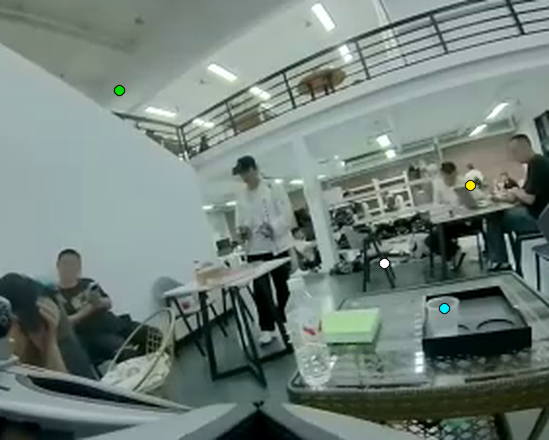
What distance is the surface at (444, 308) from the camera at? ~55 cm.
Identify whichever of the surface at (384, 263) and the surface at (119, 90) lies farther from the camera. The surface at (119, 90).
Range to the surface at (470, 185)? ~236 cm.
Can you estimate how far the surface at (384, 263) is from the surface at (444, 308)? ~291 cm.
